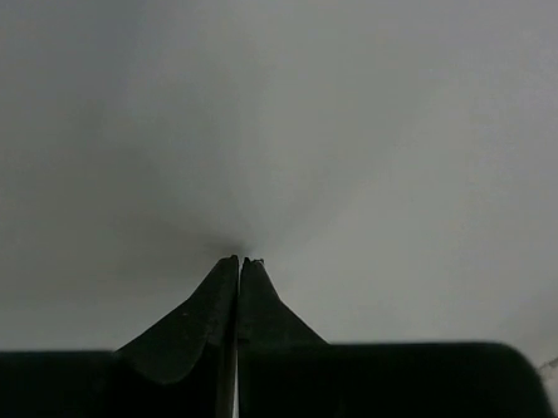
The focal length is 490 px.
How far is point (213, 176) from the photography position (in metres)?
0.127

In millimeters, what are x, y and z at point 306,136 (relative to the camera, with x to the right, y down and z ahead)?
(7, -18, 125)

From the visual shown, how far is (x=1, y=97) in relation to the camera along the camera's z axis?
98mm

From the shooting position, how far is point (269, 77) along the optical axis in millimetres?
111

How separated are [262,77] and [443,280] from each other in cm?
12.2

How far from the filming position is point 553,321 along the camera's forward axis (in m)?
0.249

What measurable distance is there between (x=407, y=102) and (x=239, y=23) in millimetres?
49

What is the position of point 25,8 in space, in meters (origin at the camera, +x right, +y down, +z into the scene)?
(-0.046, -0.037, 0.088)

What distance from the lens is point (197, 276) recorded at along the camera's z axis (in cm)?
15.5

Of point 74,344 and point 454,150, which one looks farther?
point 74,344

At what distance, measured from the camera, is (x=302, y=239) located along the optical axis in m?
0.154

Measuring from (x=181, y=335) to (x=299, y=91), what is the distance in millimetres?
61

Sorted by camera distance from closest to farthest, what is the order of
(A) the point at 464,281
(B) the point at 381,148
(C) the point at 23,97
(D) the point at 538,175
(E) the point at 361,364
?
(E) the point at 361,364 < (C) the point at 23,97 < (B) the point at 381,148 < (D) the point at 538,175 < (A) the point at 464,281

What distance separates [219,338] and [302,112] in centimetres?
5.9

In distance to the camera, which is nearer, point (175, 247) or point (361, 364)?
point (361, 364)

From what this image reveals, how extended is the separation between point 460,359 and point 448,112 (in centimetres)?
10.8

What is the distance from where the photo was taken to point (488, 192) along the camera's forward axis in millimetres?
160

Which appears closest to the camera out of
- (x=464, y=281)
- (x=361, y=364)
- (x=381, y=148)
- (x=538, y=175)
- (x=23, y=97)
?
(x=361, y=364)

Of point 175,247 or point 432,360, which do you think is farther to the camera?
point 175,247

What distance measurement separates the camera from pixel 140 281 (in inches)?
5.89

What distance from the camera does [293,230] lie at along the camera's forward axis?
150 millimetres

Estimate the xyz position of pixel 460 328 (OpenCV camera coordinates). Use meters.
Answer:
(0.083, 0.055, 0.227)
